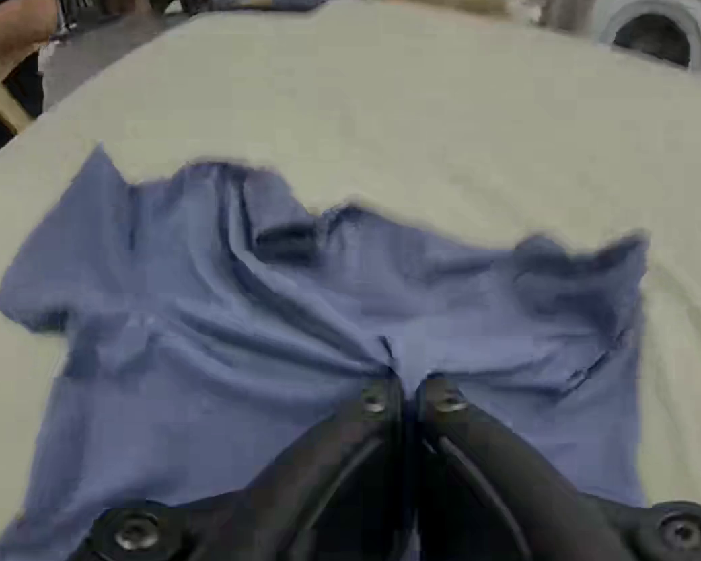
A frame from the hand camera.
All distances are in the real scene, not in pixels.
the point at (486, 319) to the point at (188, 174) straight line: 0.266 m
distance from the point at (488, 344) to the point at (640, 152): 0.377 m
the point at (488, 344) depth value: 0.199 m
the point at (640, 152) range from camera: 0.363 m
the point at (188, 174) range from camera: 0.309 m
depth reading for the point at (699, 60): 0.843 m
